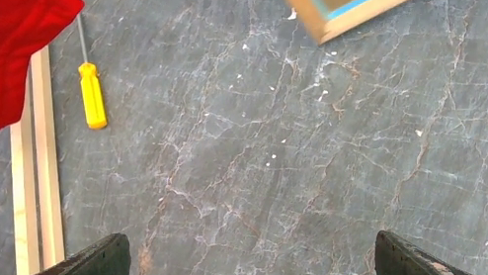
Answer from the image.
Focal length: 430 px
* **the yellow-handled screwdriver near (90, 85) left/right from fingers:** left by 15 centimetres
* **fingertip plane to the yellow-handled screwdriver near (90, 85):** 24 centimetres
